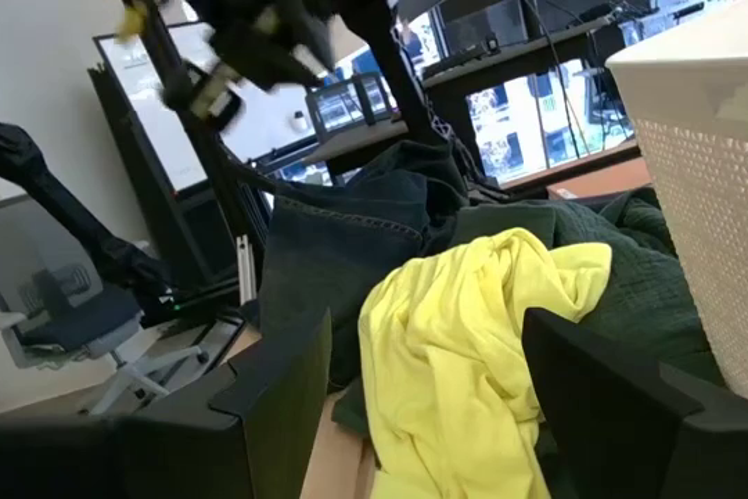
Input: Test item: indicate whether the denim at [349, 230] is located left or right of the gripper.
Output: left
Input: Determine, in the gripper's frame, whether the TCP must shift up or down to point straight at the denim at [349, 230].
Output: down
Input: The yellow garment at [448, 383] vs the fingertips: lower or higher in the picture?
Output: lower
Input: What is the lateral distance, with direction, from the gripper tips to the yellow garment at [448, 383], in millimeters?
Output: 23 mm right
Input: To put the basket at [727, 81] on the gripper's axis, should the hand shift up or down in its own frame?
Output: up
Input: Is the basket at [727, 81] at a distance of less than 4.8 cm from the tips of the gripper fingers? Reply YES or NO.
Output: NO
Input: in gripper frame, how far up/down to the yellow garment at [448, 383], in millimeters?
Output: 116 mm down
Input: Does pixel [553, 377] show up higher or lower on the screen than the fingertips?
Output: lower
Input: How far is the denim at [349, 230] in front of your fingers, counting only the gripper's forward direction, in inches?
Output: 14.6 in
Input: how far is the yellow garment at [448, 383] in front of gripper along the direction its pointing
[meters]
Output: 0.134 m
